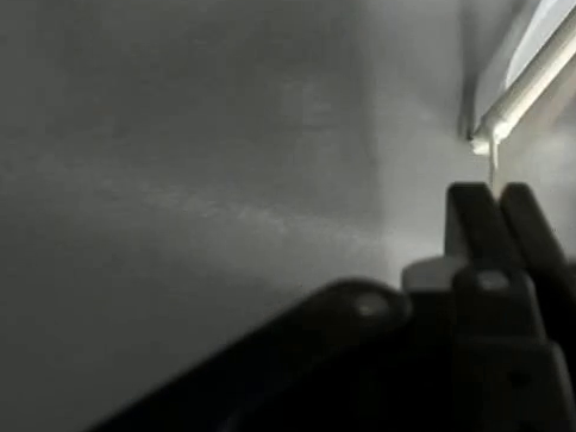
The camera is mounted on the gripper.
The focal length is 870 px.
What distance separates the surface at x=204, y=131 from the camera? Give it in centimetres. 26.0 centimetres.
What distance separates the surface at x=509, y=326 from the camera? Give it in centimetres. 11.5 centimetres.
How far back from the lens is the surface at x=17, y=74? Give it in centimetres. 20.3 centimetres.
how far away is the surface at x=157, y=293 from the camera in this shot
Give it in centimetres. 26.2 centimetres.
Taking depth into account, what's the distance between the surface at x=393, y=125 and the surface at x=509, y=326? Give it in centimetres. 25.4 centimetres.
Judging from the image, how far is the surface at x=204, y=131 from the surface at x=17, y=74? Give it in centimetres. 6.9 centimetres.
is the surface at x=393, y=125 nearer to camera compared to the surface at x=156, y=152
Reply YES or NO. NO.
